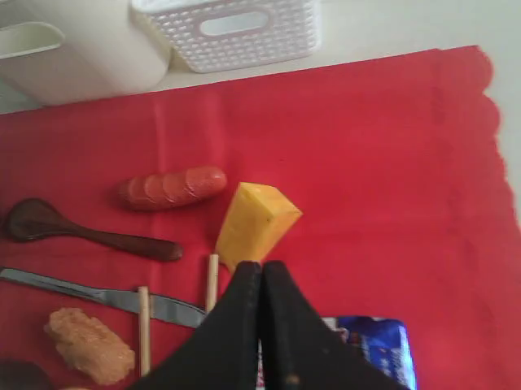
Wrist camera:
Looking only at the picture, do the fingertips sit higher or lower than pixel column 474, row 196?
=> Lower.
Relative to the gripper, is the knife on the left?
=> Yes.
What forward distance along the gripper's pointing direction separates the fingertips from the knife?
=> About 144 mm.
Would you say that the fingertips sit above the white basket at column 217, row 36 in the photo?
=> No.
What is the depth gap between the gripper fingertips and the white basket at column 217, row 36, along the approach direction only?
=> About 242 mm.
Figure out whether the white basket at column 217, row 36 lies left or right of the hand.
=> Left.
